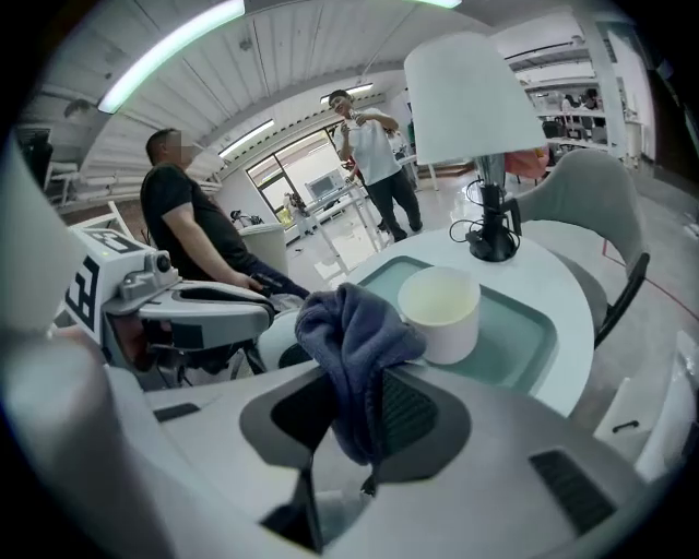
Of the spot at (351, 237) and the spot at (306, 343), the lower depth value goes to the spot at (306, 343).
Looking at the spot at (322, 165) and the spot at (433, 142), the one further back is the spot at (322, 165).
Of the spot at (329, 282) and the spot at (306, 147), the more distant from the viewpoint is the spot at (306, 147).
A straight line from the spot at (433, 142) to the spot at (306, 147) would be 4.99 m long.
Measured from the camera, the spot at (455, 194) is 2.15 m away.
